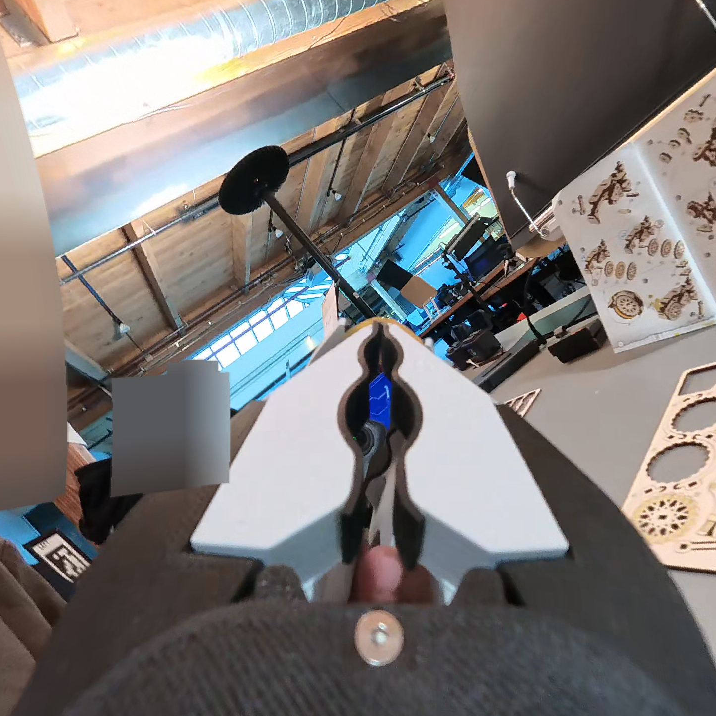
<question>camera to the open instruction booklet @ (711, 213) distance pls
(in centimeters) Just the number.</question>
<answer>28.7</answer>
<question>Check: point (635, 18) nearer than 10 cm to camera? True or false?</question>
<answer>False</answer>
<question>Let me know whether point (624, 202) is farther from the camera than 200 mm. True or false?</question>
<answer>True</answer>
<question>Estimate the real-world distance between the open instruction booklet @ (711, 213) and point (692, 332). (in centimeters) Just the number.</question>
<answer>9.5</answer>
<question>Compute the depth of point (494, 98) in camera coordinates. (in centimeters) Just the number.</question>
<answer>48.0</answer>
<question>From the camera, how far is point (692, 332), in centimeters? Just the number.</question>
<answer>31.9</answer>
